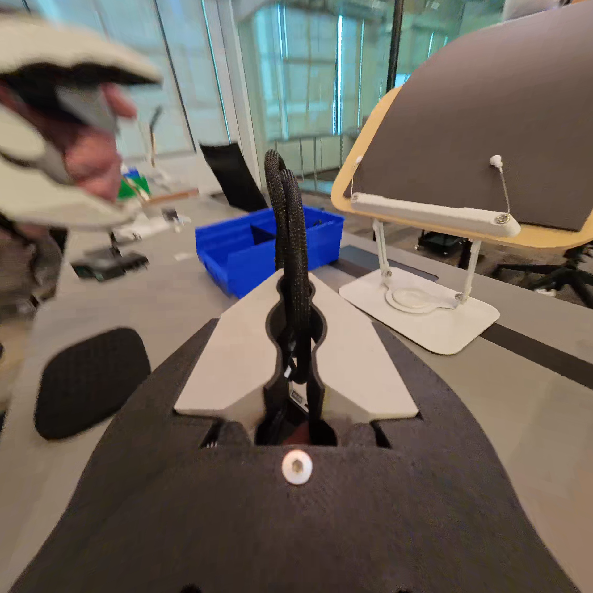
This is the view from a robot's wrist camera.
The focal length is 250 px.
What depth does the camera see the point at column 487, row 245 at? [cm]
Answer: 220.5 cm
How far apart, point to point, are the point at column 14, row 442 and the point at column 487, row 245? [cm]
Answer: 285.4 cm
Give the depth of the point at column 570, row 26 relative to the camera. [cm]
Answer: 32.4 cm
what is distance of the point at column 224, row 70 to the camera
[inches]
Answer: 173.7 in
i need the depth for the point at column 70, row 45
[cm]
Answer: 12.8 cm
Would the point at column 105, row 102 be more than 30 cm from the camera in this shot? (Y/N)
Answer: N
